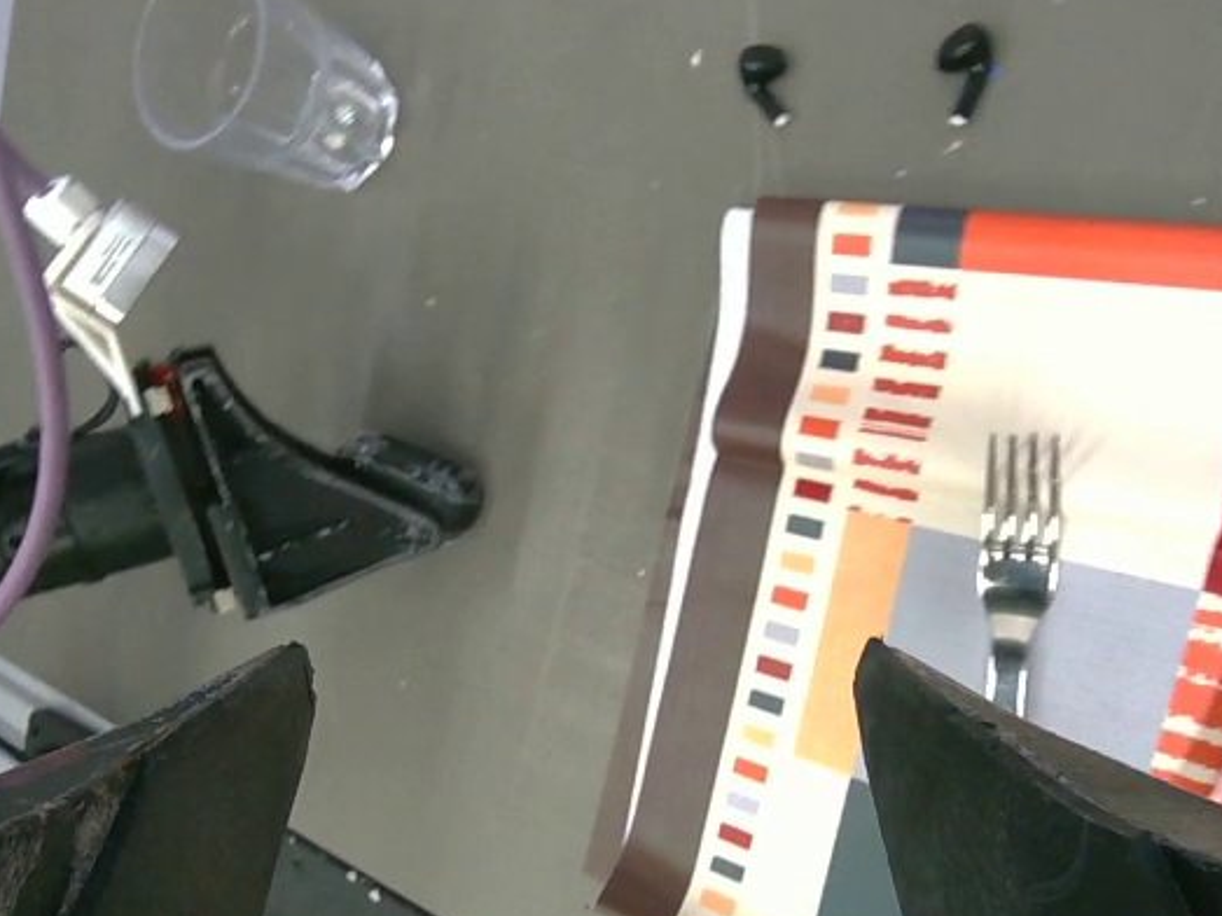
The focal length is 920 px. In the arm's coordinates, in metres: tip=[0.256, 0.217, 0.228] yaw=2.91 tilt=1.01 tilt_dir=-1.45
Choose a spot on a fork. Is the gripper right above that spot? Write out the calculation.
Fork: pixel (1019, 510)
Where the gripper would land: (871, 622)
Error right in the image ≈ 0.051 m
Error up in the image ≈ 0.039 m
Image right, in the arm's axes = (cos(yaw), sin(yaw)) = (cos(2.91), sin(2.91)) = (-0.973, 0.230)
Image up, in the arm's axes = (-sin(yaw), cos(yaw)) = (-0.230, -0.973)
Move = error right × image right + error up × image up = 0.051 × (-0.973, 0.230) + 0.039 × (-0.230, -0.973) = (-0.059, -0.026) m
New position = tip + move = (0.256, 0.217) + (-0.059, -0.026) = (0.197, 0.191) m
Distance to move = √((-0.059)² + (-0.026)²) = 0.064 m
Lined up (within 0.02 m)? 0.064 ≥ 0.02, so no
